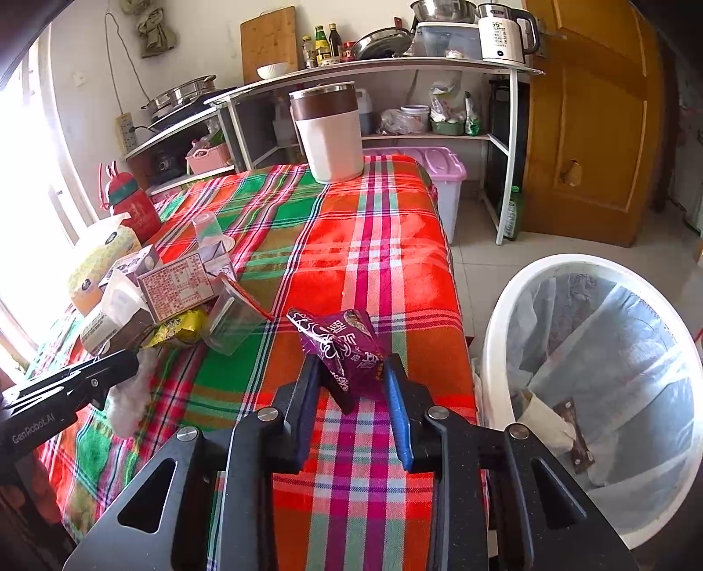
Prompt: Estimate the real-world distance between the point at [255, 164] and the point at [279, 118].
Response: about 26.9 centimeters

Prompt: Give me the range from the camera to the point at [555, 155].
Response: about 73.8 centimeters

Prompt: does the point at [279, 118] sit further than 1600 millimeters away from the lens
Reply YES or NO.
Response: NO

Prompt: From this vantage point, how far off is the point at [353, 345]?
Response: about 11.4 centimeters

